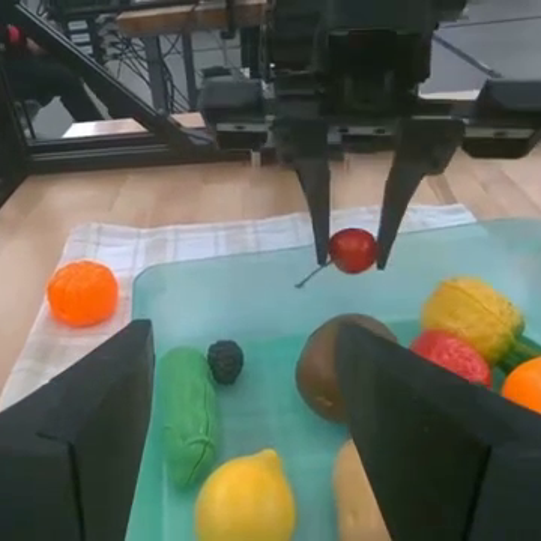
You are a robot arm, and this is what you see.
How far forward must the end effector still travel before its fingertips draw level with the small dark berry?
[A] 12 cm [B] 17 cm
[B]
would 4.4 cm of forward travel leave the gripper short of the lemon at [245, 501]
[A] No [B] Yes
[B]
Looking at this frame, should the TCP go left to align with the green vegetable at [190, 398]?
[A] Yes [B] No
[A]
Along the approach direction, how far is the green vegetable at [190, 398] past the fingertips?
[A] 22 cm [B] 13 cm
[B]
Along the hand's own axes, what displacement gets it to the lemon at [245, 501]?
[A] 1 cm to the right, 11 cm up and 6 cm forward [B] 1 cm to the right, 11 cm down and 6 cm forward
[B]
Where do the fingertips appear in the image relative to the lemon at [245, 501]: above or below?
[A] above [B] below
[A]
